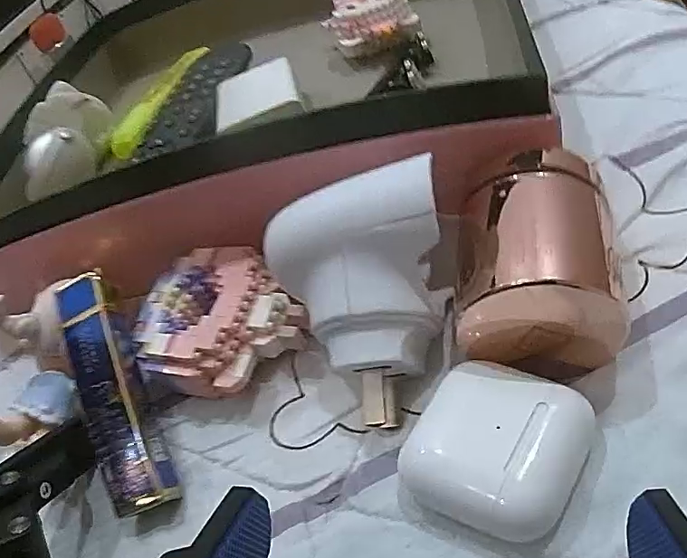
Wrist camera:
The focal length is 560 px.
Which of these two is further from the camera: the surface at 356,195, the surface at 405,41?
the surface at 405,41

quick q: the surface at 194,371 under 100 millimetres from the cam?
no

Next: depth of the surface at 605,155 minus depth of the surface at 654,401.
approximately 62 millimetres

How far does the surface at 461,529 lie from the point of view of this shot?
approximately 127 millimetres

